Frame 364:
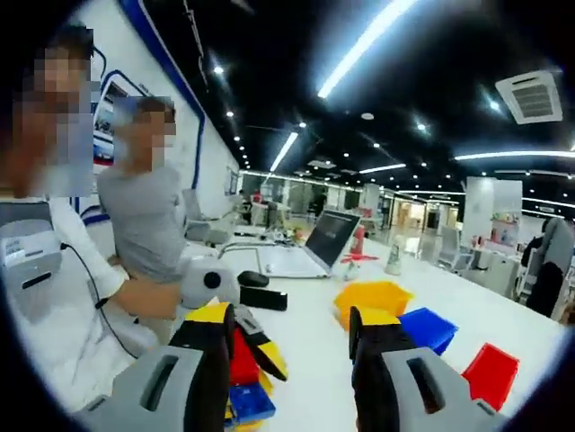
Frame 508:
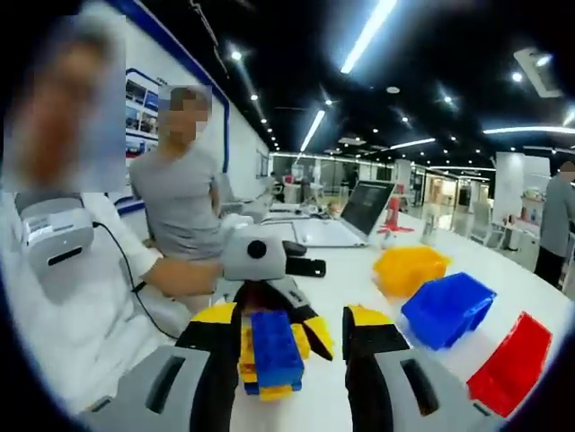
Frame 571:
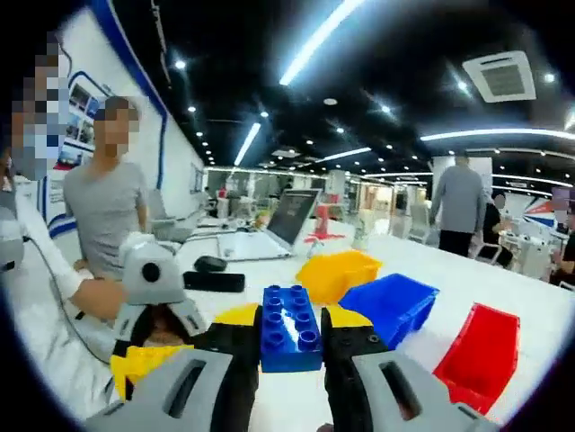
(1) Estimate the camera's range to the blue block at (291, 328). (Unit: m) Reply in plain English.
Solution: Approximately 0.09 m.
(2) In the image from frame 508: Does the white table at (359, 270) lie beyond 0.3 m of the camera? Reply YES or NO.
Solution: YES
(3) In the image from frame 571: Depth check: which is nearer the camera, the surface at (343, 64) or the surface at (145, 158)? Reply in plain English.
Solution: The surface at (343, 64) is closer.
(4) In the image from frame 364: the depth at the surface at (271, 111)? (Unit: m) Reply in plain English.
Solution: Somewhere near 3.31 m.
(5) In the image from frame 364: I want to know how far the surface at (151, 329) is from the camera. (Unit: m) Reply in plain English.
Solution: 0.31 m or so.
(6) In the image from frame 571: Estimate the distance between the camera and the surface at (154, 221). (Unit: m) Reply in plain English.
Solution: The depth is 1.59 m.
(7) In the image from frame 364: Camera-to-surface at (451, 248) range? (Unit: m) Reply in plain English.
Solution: 1.91 m or so.
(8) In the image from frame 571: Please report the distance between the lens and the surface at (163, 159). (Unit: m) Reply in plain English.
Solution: The depth is 3.00 m.
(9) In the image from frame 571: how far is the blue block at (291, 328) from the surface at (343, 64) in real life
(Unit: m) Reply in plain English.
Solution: It comes to 2.79 m.
